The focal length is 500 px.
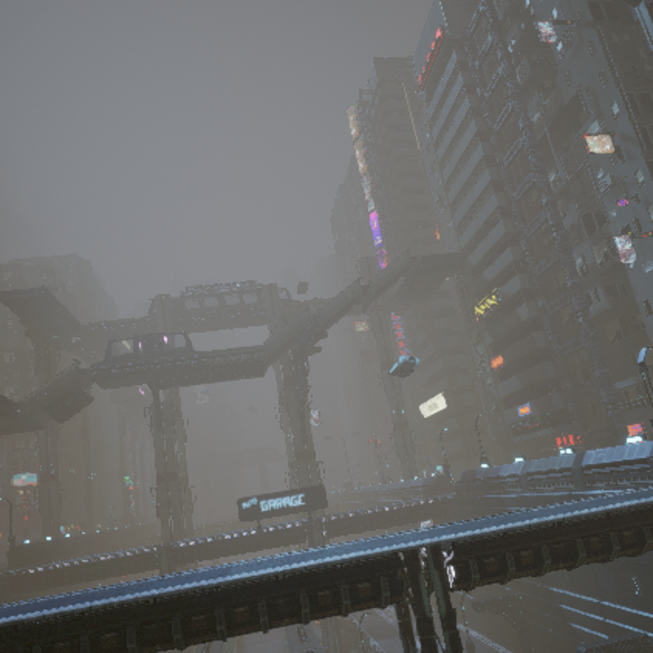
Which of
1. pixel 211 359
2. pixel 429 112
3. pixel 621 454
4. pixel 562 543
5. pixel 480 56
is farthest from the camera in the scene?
pixel 429 112

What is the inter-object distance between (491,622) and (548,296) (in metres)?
30.4

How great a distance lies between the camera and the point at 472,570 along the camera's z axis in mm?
16036

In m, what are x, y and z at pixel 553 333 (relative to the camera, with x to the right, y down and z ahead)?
(21.09, 0.91, 46.93)

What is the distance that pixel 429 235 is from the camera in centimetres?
7992

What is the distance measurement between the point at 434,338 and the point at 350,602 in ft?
216

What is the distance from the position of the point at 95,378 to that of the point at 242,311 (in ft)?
88.8

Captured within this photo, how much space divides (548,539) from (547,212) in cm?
3616

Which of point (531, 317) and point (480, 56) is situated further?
point (480, 56)

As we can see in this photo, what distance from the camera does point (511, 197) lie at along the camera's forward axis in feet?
167

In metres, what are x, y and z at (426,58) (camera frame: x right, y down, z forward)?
(12.24, -32.68, 65.21)

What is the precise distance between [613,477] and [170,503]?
42.7 metres

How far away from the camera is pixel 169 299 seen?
7092 centimetres

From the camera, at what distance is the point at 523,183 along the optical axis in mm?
49315

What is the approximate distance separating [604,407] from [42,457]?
63.8m

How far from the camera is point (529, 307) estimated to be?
48.2 meters

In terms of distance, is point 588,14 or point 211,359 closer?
point 588,14

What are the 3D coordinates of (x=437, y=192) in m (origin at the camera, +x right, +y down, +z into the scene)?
(14.79, -17.55, 69.15)

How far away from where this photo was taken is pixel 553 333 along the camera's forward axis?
46.9 m

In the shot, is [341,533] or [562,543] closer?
[562,543]

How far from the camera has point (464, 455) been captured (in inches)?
2802

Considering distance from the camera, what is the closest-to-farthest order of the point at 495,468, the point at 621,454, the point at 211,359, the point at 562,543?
the point at 562,543 → the point at 621,454 → the point at 495,468 → the point at 211,359

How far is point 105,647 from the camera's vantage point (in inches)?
543
